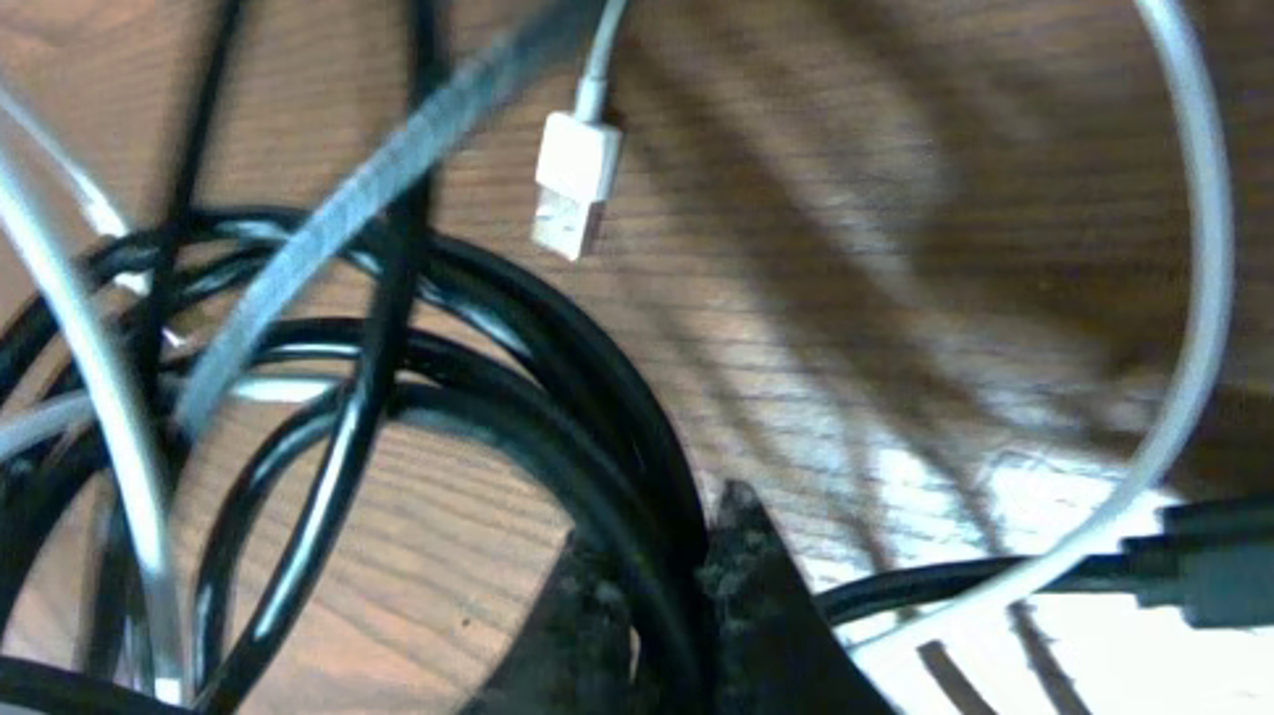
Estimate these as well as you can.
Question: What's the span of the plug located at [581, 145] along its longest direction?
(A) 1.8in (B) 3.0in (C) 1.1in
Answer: C

